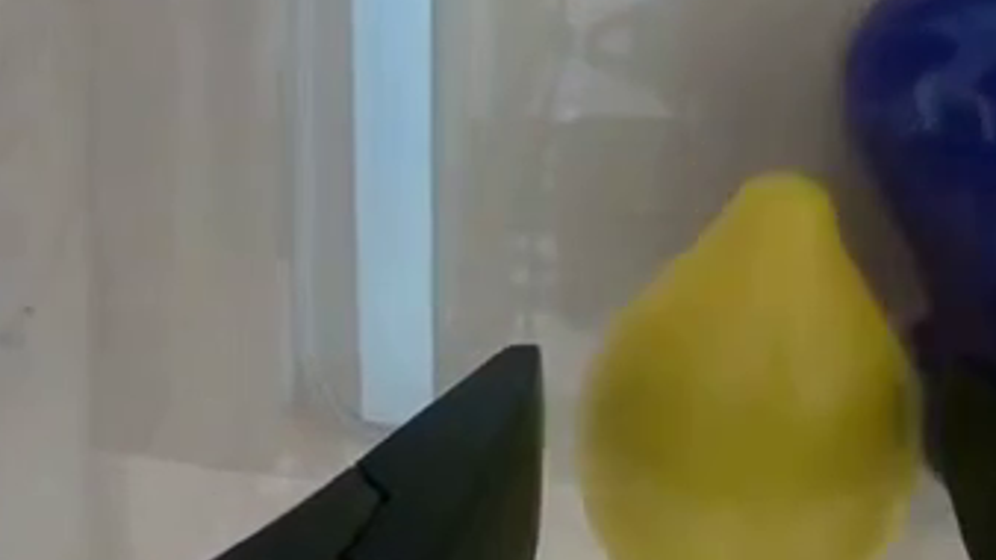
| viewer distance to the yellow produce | 0.11m. |
